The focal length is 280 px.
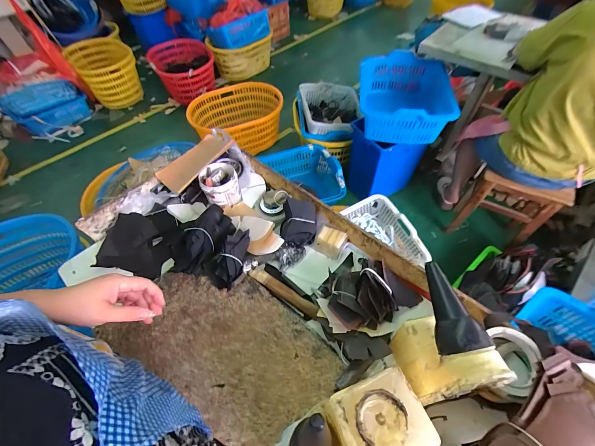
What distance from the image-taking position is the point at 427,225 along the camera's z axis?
156.3 centimetres

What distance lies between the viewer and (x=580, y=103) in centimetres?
82.6

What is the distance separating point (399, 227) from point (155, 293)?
955 millimetres

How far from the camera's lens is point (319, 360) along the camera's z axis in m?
0.525

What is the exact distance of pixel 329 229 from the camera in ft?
2.223

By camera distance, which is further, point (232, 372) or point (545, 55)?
point (545, 55)

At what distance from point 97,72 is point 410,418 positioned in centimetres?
293.3

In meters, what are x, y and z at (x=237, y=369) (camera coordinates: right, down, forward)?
(-0.111, 0.272, 0.523)

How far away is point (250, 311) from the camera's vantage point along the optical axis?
1.924ft

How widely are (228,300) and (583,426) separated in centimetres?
58.9

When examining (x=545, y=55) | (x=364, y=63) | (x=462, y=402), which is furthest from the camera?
(x=364, y=63)

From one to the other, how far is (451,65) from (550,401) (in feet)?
5.368

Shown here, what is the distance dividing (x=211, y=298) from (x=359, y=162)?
118.7cm

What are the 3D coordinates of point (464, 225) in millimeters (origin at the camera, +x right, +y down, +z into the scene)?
(923, 15, 1565)

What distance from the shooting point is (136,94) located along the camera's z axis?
240.6 centimetres

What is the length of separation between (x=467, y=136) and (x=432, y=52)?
43.0 centimetres

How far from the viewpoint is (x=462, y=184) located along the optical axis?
1.565 meters

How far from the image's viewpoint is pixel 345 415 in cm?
37.5

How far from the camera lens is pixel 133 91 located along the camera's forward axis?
2.397 metres

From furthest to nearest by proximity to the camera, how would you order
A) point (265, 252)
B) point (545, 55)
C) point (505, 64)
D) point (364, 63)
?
point (364, 63) > point (505, 64) > point (545, 55) > point (265, 252)

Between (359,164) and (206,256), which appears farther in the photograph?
(359,164)

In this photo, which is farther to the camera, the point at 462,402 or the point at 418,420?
the point at 462,402

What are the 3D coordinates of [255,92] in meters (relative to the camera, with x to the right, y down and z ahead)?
(-0.303, -0.941, 2.038)
